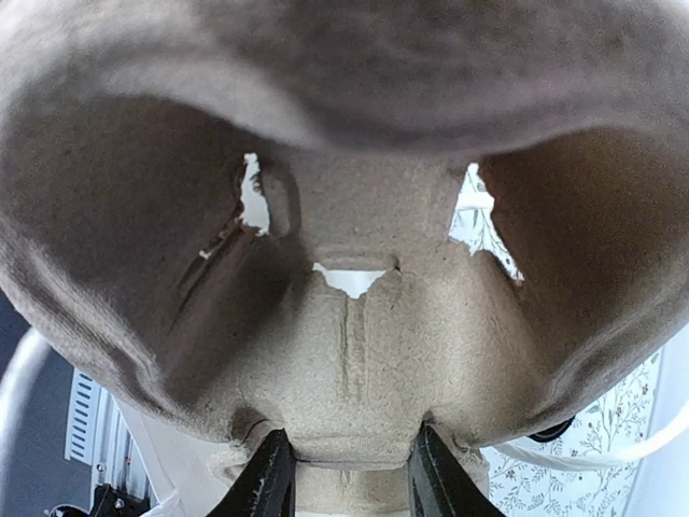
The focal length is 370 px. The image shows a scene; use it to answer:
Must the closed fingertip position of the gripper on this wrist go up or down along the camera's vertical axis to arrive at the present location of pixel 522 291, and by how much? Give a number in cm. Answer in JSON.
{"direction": "up", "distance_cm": 4.4}

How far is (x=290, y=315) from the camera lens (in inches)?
3.79

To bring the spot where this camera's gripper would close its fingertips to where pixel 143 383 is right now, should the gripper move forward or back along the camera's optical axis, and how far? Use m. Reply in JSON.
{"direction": "back", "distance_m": 0.025}

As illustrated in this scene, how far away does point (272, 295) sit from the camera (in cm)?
9.5

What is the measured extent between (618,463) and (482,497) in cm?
60.9

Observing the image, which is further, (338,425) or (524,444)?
(524,444)

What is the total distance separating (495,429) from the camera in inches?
3.12

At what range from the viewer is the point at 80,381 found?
1.056 ft

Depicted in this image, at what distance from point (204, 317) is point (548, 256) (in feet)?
0.25

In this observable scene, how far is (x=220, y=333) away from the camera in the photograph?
3.23 inches

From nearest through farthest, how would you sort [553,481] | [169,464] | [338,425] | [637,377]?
[338,425] < [169,464] < [553,481] < [637,377]

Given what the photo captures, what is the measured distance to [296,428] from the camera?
0.08 m

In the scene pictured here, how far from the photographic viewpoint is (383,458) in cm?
8.1

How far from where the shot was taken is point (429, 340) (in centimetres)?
9.2

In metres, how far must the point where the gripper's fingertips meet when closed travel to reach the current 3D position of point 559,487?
0.50

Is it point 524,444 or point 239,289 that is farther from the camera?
point 524,444

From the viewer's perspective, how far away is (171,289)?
0.229 ft

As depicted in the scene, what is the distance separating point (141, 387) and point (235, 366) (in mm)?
24

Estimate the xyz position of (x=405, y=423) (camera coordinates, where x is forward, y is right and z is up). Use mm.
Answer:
(82, 14, -41)

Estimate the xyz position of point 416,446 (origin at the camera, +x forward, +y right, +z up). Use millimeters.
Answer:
(83, 18, -48)

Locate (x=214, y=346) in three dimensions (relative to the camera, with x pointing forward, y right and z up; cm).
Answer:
(8.1, -3.1, -2.1)

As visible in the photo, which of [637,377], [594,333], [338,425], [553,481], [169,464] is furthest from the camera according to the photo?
[637,377]

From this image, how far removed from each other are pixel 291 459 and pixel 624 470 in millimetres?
644

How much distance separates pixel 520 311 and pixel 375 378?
0.04 metres

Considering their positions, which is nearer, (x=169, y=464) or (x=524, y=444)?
(x=169, y=464)

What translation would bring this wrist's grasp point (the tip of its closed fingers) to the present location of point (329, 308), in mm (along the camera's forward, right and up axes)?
(4, -6, 38)
